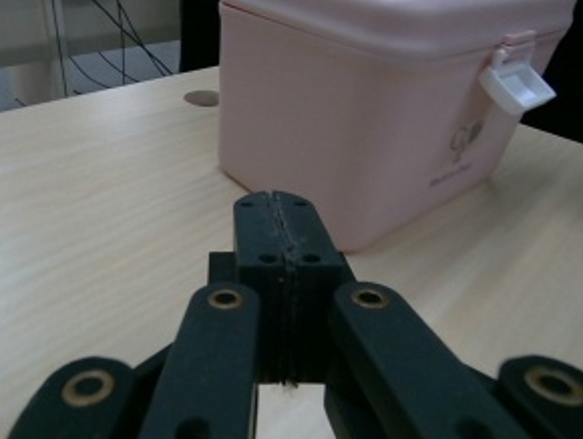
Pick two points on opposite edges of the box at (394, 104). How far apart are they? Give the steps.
Real span ≈ 20.0 cm
Edge pixels: (222, 104), (535, 104)
Span in the image = 535 - 222 = 313 px
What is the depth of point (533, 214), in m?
0.341
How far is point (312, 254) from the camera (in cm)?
8.3
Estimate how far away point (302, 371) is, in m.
0.082
